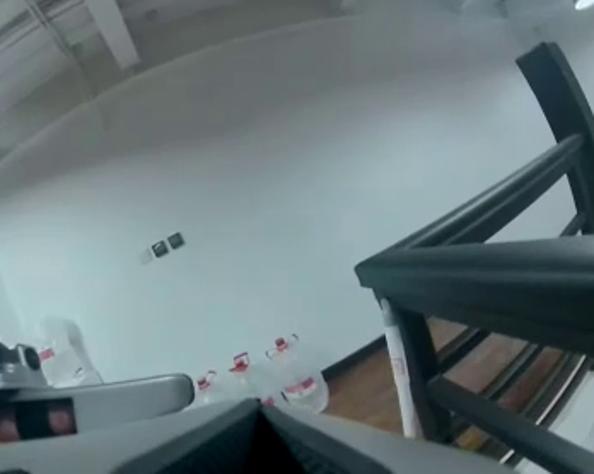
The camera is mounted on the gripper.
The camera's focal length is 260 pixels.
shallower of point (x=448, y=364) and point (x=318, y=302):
point (x=448, y=364)
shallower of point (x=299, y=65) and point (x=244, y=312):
point (x=244, y=312)
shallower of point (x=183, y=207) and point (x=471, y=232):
point (x=471, y=232)
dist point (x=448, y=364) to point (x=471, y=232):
24 centimetres
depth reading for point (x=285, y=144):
180 centimetres
